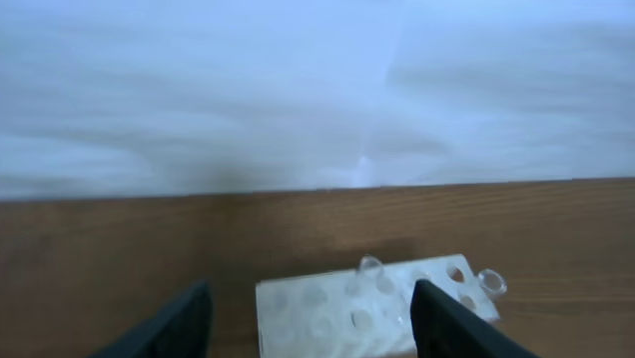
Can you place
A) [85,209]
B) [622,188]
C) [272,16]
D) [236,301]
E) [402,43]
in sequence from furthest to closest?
[622,188], [85,209], [236,301], [402,43], [272,16]

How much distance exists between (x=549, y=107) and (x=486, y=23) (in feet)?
0.498

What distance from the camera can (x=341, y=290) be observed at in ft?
0.822

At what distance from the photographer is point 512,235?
406 millimetres

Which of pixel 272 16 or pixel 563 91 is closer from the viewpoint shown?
pixel 272 16

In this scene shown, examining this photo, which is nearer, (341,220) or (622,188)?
(341,220)

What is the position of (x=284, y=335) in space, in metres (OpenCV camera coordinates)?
(-0.024, 0.111, 0.227)

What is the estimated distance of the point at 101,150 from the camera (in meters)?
0.331

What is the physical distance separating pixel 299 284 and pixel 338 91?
0.180m

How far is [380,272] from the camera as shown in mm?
262

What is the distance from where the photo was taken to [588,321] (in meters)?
0.343

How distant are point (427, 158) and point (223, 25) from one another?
27.6cm

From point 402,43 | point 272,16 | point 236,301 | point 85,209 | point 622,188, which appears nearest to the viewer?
point 272,16

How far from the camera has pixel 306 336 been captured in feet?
0.751

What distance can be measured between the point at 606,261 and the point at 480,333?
17.94 inches

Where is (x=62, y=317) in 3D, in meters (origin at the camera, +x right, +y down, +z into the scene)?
(-0.245, 0.133, 0.303)

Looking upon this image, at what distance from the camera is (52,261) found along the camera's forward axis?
33.6 cm

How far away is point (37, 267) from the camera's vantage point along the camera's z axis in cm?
33.1

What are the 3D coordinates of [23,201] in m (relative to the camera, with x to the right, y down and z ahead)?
(-0.354, 0.027, 0.378)

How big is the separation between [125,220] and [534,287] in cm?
47.6

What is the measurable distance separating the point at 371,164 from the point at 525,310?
227 mm

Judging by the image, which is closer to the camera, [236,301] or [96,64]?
[96,64]

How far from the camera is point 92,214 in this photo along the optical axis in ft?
1.237
